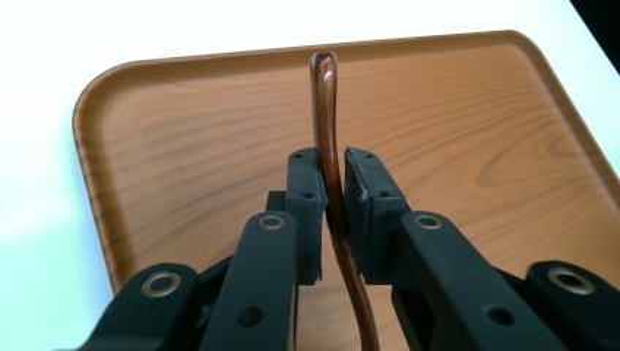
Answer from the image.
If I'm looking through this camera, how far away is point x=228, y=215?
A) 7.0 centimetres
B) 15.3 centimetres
B
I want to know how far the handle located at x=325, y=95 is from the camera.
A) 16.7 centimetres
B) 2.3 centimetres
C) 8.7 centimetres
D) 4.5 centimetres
C
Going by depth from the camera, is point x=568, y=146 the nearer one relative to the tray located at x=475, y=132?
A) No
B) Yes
A
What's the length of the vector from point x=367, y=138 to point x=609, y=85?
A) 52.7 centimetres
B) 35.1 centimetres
B
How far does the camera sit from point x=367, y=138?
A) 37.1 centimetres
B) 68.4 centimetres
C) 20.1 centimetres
C
